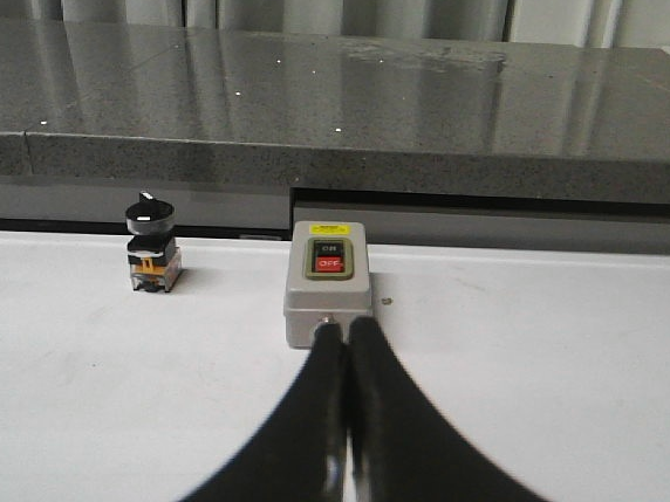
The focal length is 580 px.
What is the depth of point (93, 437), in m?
0.324
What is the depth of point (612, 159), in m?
0.495
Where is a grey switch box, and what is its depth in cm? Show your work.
Location: (329, 274)
Edges: (287, 284), (369, 284)
Size in pixels = 369 − 287 = 82 px
Real size ≈ 5.5 cm
Distance = focal length × real size ÷ size in pixels = 580 × 5.5 ÷ 82 = 38.9 cm
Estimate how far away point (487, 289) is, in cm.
47.9
